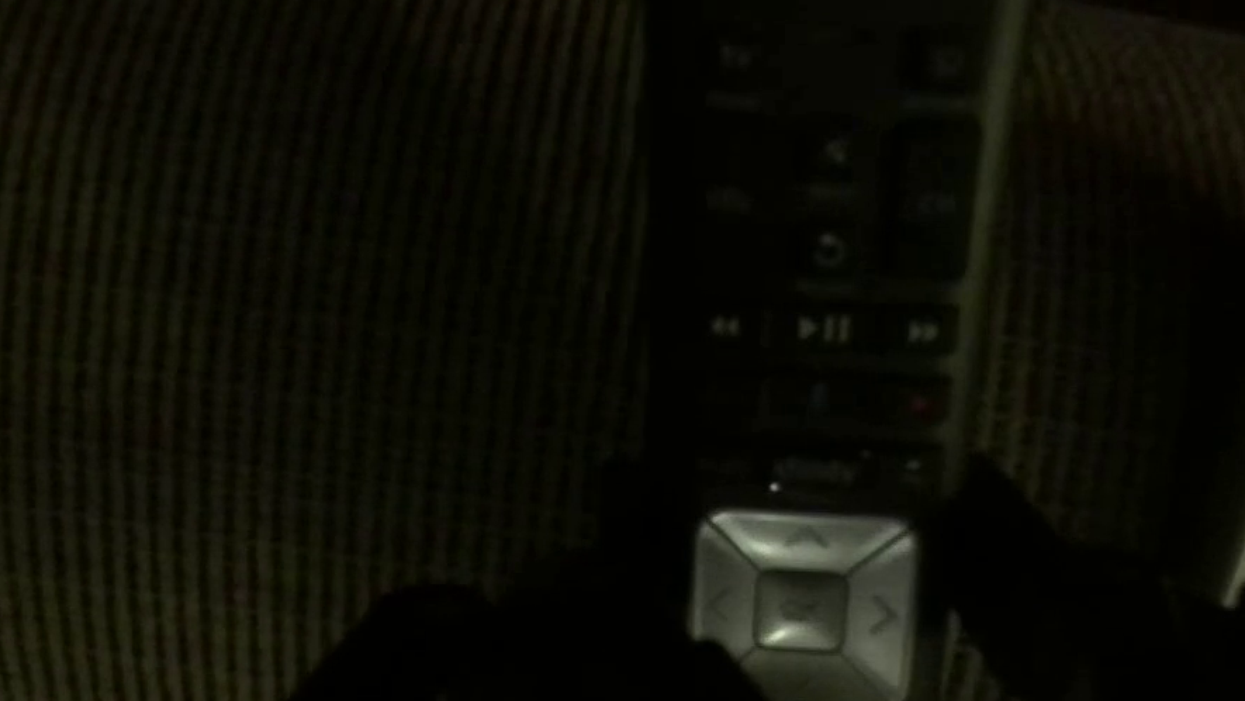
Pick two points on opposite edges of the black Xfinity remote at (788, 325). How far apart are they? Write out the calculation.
Physical size: about 4.3 cm
Opposite edges: (653, 324), (987, 328)
Size in pixels = sqrt((987 - 653)^2 + (328 - 324)^2) = 334 px
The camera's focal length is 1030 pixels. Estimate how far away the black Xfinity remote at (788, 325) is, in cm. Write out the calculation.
Distance = focal length * physical size / size in pixels = 1030 * 4.3 / 334 = 13.3 cm
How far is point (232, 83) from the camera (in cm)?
20.3
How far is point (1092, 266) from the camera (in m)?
0.193
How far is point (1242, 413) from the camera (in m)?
0.180
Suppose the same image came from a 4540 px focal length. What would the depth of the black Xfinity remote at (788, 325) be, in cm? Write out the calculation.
Distance = focal length * physical size / size in pixels = 4540 * 4.3 / 334 = 58.4 cm
